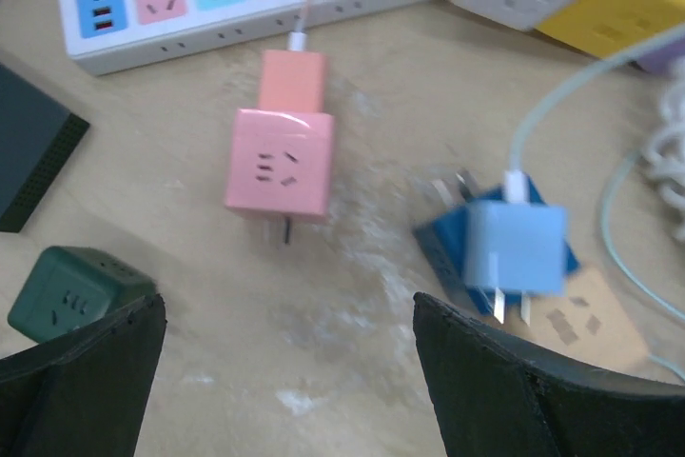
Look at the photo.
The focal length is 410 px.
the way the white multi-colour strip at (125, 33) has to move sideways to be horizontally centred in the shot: right.
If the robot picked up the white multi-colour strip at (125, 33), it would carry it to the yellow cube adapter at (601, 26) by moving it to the right in the frame.
